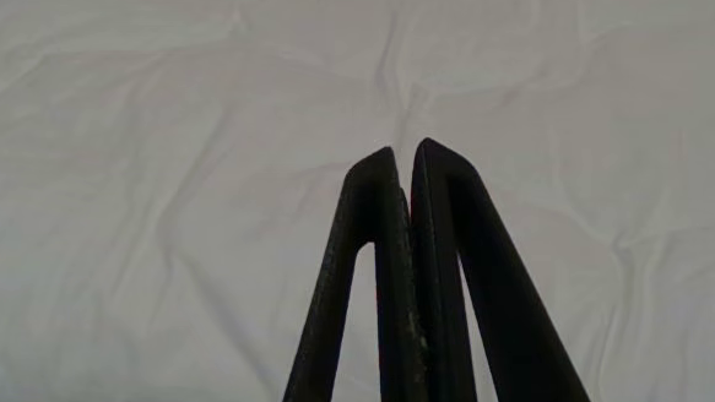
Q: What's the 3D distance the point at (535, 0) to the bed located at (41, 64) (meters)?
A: 0.435m.
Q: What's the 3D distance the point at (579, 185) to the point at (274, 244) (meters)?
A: 0.211m.
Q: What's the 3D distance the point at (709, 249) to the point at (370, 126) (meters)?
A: 0.236m.
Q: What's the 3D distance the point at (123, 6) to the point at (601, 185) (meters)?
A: 0.421m.
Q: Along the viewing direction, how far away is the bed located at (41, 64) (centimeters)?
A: 60.8cm.
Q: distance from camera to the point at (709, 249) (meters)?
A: 0.506m.
